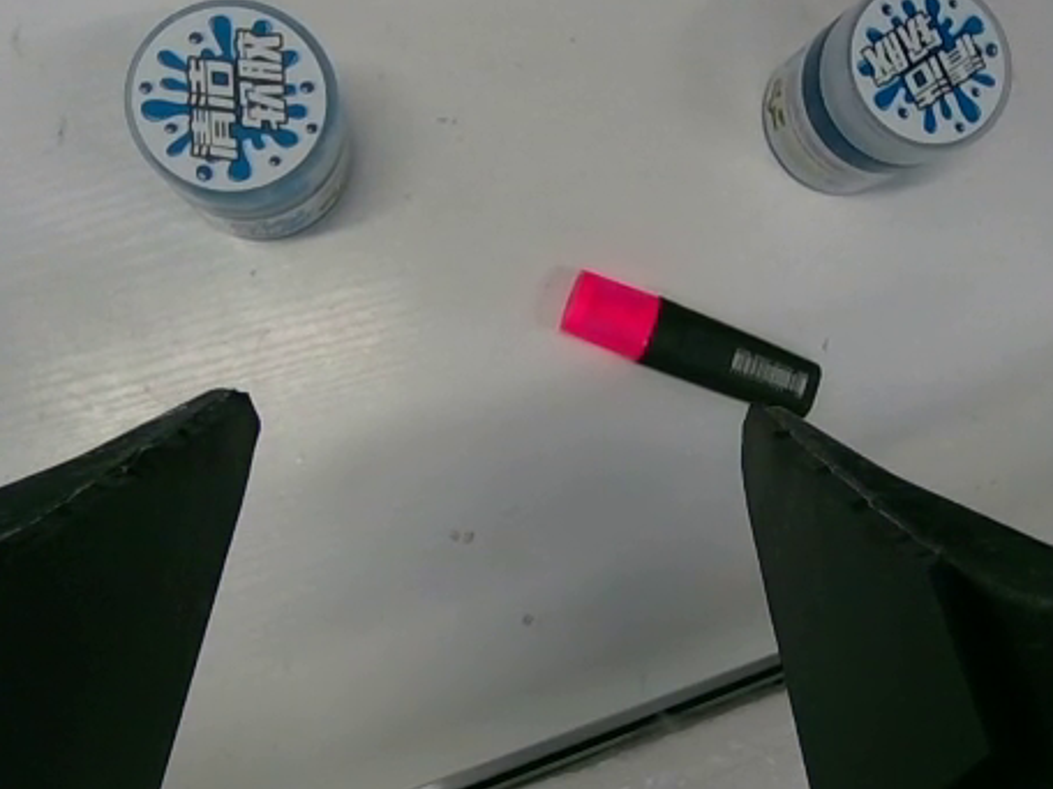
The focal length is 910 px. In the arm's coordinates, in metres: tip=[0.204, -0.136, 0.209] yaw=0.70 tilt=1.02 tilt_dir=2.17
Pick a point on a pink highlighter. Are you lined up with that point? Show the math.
Pink highlighter: at (650, 331)
Going straight down, the gripper lands at: (426, 427)
Offset right in the image: about 0.082 m
Offset up in the image: about 0.037 m
Image right, in the arm's axes = (cos(yaw), sin(yaw)) = (cos(0.70), sin(0.70)) = (0.765, 0.644)
Image up, in the arm's axes = (-sin(yaw), cos(yaw)) = (-0.644, 0.765)
Move = offset right * image right + offset up * image up = 0.082 * (0.765, 0.644) + 0.037 * (-0.644, 0.765) = (0.039, 0.081) m
New position = tip + move = (0.204, -0.136) + (0.039, 0.081) = (0.243, -0.055) m
Distance to move = sqrt(0.039^2 + 0.081^2) = 0.090 m
Lined up (within 0.02 m)? 0.090 >= 0.02, so no
